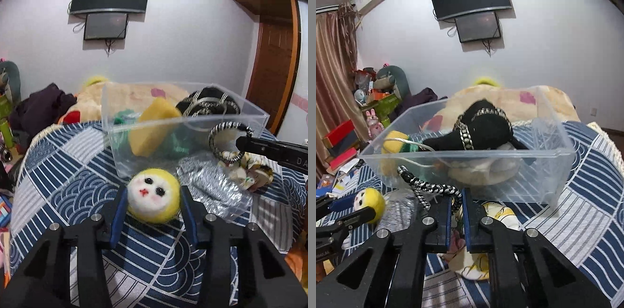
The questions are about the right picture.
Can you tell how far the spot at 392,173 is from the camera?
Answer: about 168 mm
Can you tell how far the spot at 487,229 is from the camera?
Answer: about 72 mm
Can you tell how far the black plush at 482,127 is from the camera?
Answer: about 124 mm
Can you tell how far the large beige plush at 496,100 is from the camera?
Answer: about 236 mm
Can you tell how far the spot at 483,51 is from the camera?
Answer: about 1183 mm
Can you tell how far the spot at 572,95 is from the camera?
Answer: about 1187 mm
